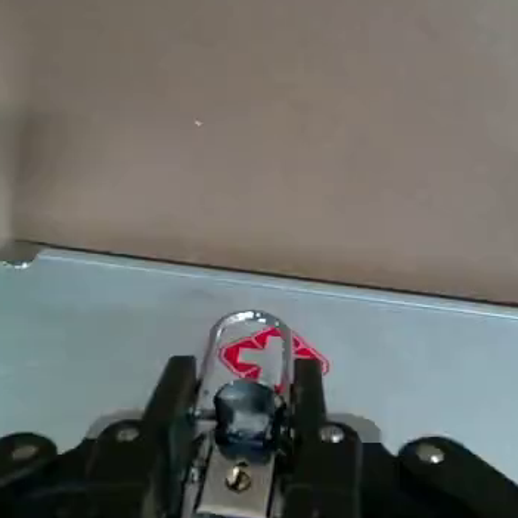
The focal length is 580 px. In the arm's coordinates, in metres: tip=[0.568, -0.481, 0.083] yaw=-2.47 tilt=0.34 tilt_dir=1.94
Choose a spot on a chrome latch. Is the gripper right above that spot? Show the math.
Chrome latch: pixel (238, 478)
Going straight down, the gripper lands at: (246, 388)
Error right in the picture ≈ 0.004 m
Error up in the picture ≈ 0.005 m, after correcting for the viewing angle (in raw pixels, the point is below the landing spot)
Picture right, in the arm's axes = (cos(yaw), sin(yaw)) = (cos(-2.47), sin(-2.47)) = (-0.783, -0.622)
Picture up, in the arm's axes = (-sin(yaw), cos(yaw)) = (0.622, -0.783)
Move = error right × picture right + error up × picture up = 0.004 × (-0.783, -0.622) + 0.005 × (0.622, -0.783) = (0.000, -0.006) m
New position = tip + move = (0.568, -0.481) + (0.000, -0.006) = (0.568, -0.487) m
Length of the move = √(0.000² + (-0.006)²) = 0.006 m
Lined up (within 0.02 m)? 0.006 < 0.02, so yes
